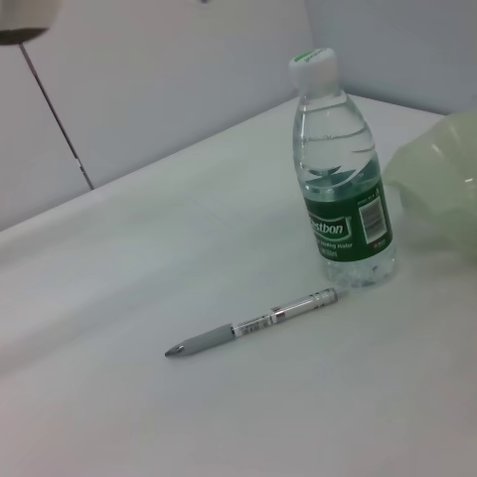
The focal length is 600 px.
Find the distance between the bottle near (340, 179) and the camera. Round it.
42 cm

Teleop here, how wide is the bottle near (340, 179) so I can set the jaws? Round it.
6 cm

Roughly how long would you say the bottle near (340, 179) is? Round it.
18 cm

